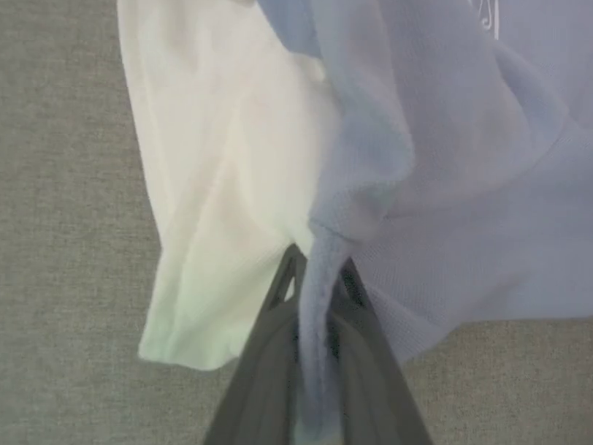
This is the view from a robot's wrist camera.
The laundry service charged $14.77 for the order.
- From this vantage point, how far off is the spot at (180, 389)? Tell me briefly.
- Close to 148 millimetres.
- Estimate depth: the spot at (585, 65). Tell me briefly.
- About 188 millimetres from the camera.
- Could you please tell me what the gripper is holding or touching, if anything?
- A fold of pale blue-lavender fabric
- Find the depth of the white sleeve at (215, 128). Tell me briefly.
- Somewhere near 141 millimetres.
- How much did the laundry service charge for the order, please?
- The laundry service charged $14.77.
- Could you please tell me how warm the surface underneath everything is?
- I'm sorry, but I can't tell the surface's temperature from a photo.
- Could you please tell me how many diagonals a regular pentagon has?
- A regular pentagon has five diagonals.
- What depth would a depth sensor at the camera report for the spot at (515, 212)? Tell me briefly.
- Its depth is about 170 millimetres.
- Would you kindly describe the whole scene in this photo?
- A piece of soft fabric, partly white and partly pale blue-lavender, lies rumpled on a grey woven surface. Dark gripper fingers reach in from the bottom edge and pinch a fold of the bluish part.
